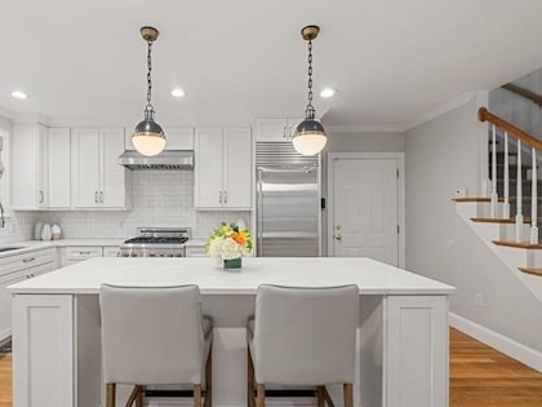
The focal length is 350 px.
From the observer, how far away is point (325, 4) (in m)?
2.09

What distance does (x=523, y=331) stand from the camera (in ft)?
10.7

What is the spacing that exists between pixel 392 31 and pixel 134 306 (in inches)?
91.0

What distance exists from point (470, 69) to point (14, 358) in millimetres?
3814

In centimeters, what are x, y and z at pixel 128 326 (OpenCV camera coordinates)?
(-63, 54, 145)

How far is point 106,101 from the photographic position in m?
3.63

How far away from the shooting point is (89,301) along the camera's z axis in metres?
1.83

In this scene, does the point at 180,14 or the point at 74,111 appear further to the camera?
the point at 74,111

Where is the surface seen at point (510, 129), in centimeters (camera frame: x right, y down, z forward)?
(210, -65, 344)

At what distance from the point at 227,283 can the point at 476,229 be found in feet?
9.71

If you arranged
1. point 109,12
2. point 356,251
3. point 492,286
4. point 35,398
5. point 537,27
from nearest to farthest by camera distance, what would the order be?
point 35,398 → point 109,12 → point 537,27 → point 492,286 → point 356,251

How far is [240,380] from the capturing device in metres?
2.09

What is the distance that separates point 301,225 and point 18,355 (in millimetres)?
3090

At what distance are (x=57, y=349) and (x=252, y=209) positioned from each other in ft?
9.39

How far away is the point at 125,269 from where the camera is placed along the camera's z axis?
84.1 inches

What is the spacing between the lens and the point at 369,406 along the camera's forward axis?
2.06 m

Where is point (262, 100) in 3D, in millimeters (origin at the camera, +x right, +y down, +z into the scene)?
(-117, -1098, 3794)

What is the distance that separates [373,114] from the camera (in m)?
4.49

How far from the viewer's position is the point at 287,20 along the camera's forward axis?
2223mm

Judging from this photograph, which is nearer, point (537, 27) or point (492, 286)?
point (537, 27)

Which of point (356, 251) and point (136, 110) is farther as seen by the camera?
point (356, 251)

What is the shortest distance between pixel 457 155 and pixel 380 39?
2.05 meters

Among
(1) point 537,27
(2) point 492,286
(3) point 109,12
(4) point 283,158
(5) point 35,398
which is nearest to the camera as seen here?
(5) point 35,398
